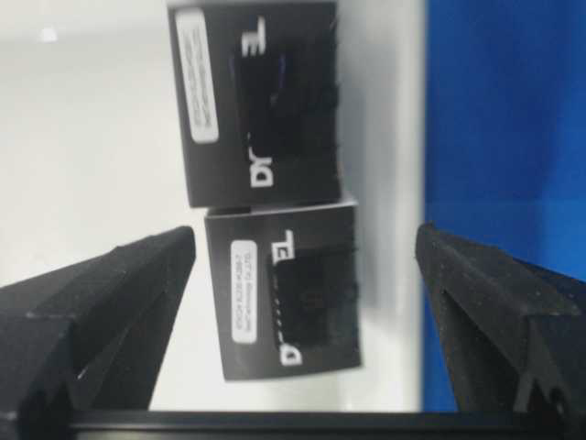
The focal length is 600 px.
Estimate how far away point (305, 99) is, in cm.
17.4
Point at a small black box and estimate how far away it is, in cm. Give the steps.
Pixel: (255, 64)
Edge pixels: (178, 105), (337, 101)
Apparent span = √((337 − 178)² + (105 − 101)²) = 159 px
Real span ≈ 4.6 cm
Depth = focal length × real span ÷ apparent span = 600 × 4.6 ÷ 159 = 17.4 cm
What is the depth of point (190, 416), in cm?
7.8
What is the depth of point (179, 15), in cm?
16.4
